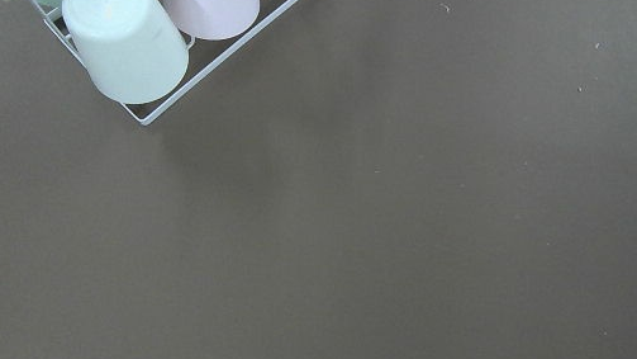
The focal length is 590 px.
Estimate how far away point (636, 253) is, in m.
0.576
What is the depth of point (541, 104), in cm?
59.8
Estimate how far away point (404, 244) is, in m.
0.545
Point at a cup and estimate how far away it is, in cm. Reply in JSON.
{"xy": [128, 42], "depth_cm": 39.5}
